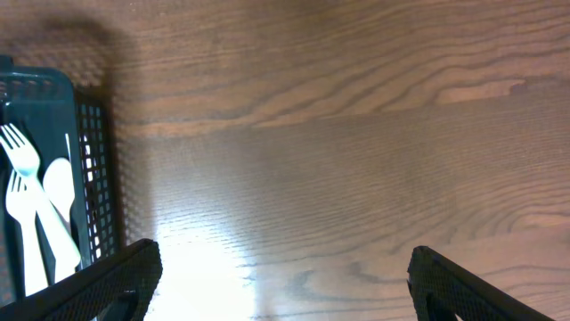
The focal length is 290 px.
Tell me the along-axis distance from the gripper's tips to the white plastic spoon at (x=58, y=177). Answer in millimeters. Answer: 193mm
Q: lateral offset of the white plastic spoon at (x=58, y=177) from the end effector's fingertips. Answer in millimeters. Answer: left: 238mm
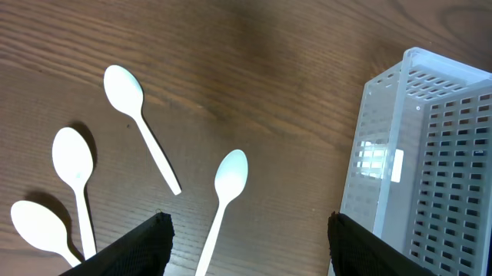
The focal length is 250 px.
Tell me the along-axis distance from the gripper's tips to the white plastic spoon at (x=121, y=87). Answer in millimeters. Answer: 214mm
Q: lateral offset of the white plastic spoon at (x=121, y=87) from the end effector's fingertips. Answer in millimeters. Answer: left: 146mm
